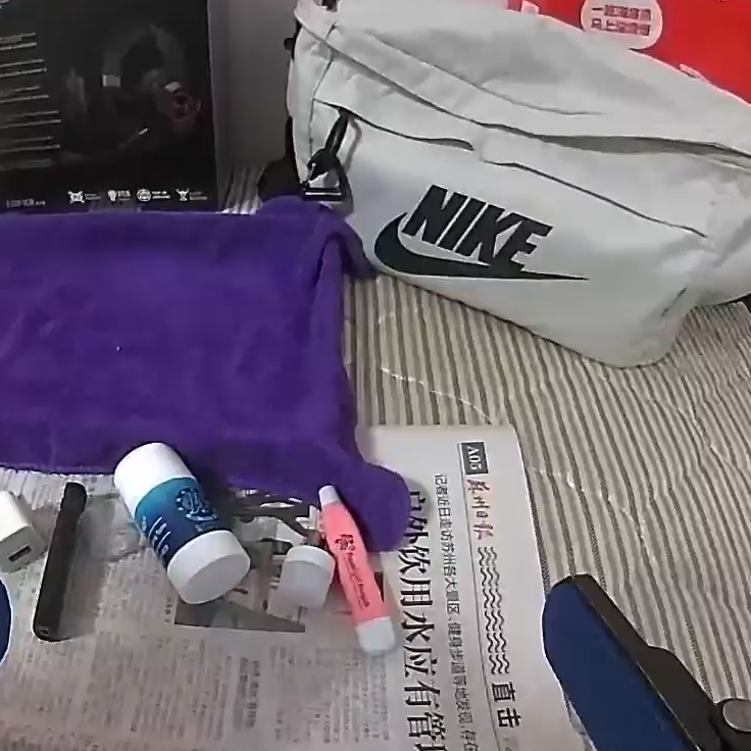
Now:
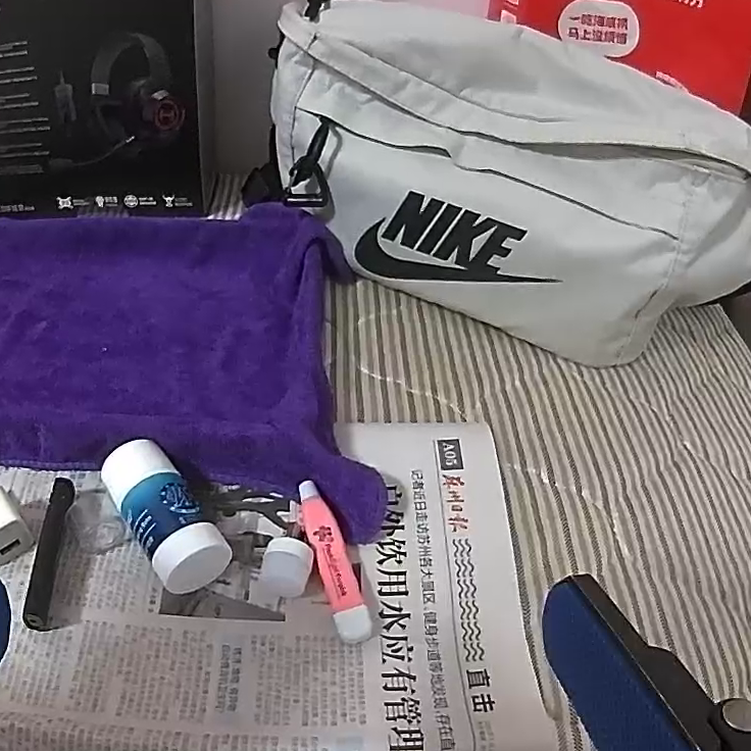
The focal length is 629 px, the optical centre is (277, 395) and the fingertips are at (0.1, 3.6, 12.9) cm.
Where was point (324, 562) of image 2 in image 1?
[346, 571]
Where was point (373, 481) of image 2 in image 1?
[396, 486]
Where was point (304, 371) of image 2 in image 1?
[324, 372]
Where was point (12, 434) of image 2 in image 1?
[23, 436]
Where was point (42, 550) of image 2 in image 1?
[53, 557]
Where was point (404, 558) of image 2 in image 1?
[428, 567]
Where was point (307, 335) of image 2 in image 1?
[327, 334]
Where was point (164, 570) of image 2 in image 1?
[180, 580]
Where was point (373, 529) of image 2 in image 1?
[396, 536]
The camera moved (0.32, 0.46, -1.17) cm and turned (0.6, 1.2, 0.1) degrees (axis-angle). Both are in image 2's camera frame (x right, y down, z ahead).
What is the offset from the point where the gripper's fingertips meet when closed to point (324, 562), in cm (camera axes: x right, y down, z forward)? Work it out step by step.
In image 1: (346, 571)
Lens distortion: too large to triangulate
Depth ≈ 28.9 cm
Right of the camera = (x - centre x) * depth / focal length = (324 - 277) * 28.9 / 629 = 2.2 cm
Down from the camera = (y - centre y) * depth / focal length = (562 - 395) * 28.9 / 629 = 7.7 cm
Offset = (right, down, depth) - fingertips = (2.2, 7.7, 28.9) - (0.1, 3.6, 12.9) = (2.1, 4.1, 16.0) cm
Between the fingers? no
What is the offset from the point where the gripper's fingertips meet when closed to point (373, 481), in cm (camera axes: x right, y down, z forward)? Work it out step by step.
In image 1: (396, 486)
Lens distortion: too large to triangulate
Depth ≈ 30.7 cm
Right of the camera = (x - centre x) * depth / focal length = (373 - 277) * 30.7 / 629 = 4.7 cm
Down from the camera = (y - centre y) * depth / focal length = (481 - 395) * 30.7 / 629 = 4.2 cm
Offset = (right, down, depth) - fingertips = (4.7, 4.2, 30.7) - (0.1, 3.6, 12.9) = (4.6, 0.6, 17.8) cm
Between the fingers? no
